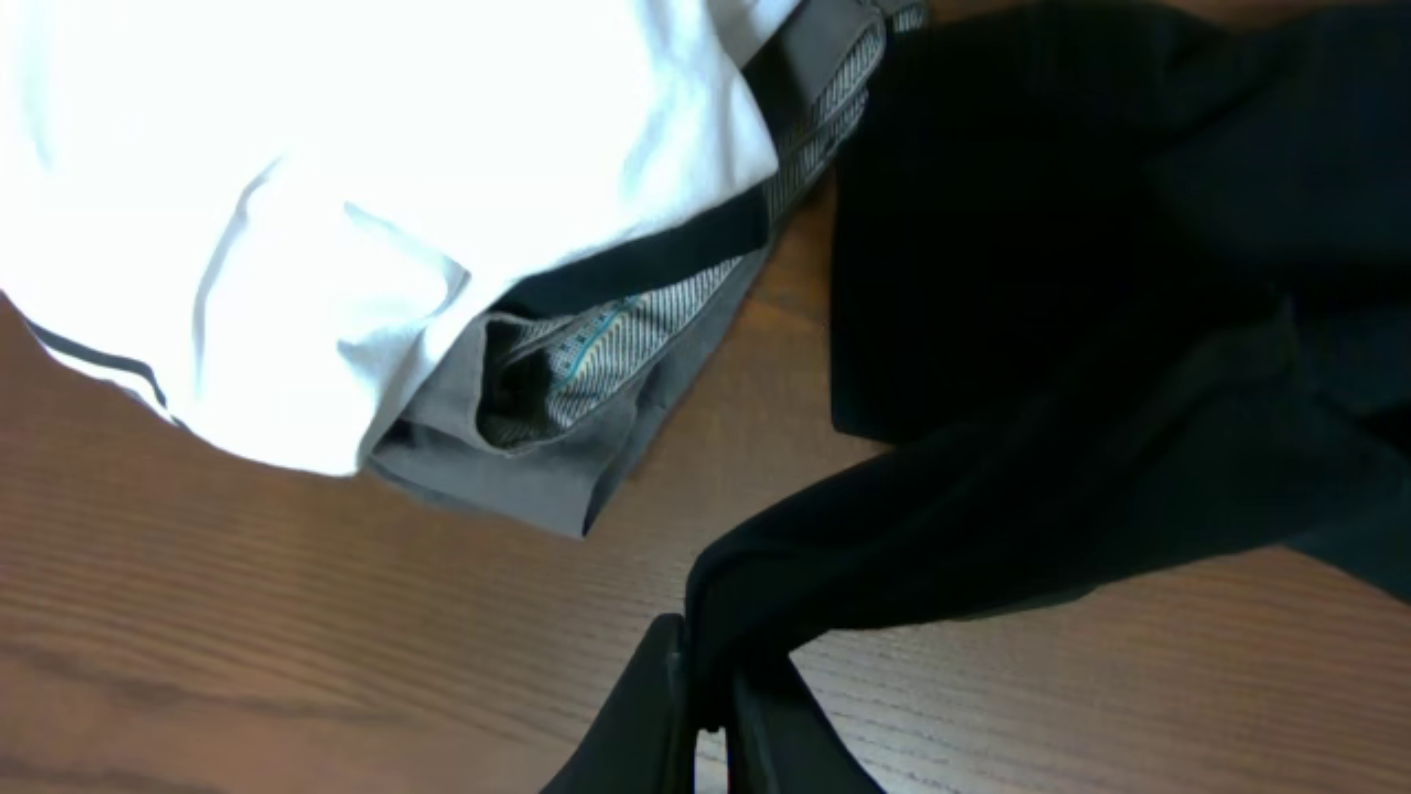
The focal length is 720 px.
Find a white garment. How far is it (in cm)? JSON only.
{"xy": [300, 168], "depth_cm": 16.9}
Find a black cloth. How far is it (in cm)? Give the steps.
Location: (664, 256)
Opposite edges: (516, 314), (766, 215)
Span in pixels = sqrt((766 - 516)**2 + (314 - 215)**2) = 269 px
Physical span ~ 7.8 cm
Depth = focal length * physical span / span in pixels = 720 * 7.8 / 269 = 20.9 cm
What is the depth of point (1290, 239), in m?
0.239
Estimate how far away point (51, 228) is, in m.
0.173
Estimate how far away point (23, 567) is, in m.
0.351
